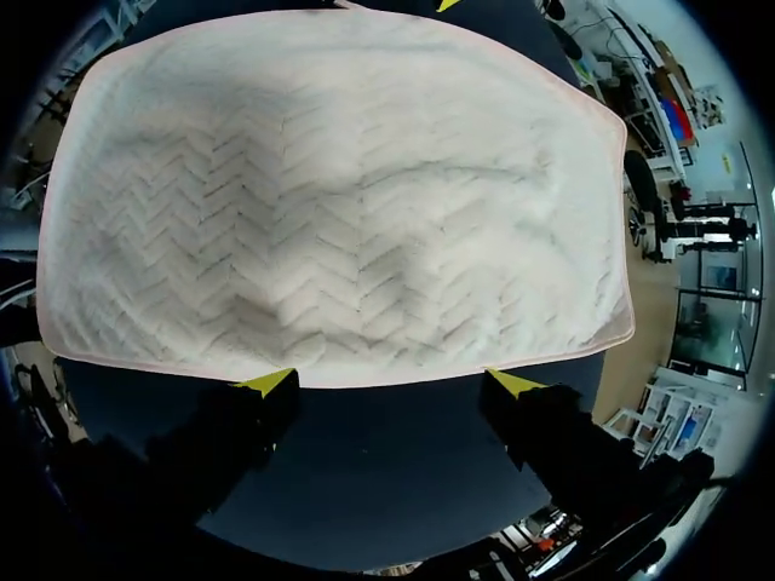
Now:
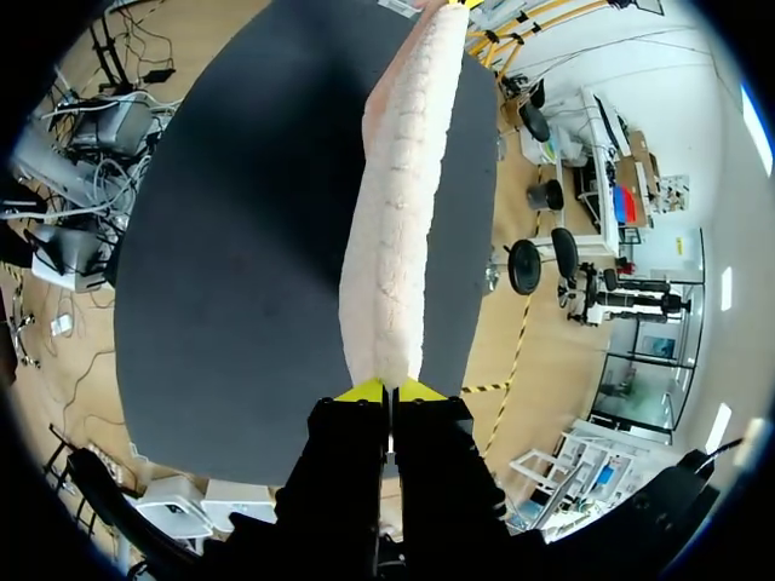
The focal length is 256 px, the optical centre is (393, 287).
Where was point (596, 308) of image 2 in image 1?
[669, 241]
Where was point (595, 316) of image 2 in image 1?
[669, 251]
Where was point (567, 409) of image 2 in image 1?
[649, 358]
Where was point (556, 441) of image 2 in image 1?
[641, 394]
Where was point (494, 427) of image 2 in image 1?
hidden
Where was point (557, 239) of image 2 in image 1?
[629, 165]
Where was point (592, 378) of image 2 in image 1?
[669, 319]
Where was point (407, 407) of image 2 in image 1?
on the gripper
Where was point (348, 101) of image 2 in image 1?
out of view
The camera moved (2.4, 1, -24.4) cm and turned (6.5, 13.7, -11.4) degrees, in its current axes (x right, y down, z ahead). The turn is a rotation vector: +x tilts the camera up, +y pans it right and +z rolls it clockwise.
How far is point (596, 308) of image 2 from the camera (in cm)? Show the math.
Same point in image 1: (669, 241)
Lens distortion: too large to triangulate
Depth by eye: about 199.1 cm
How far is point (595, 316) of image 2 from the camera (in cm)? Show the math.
Same point in image 1: (669, 251)
Lens distortion: too large to triangulate
Depth by eye: about 201.0 cm
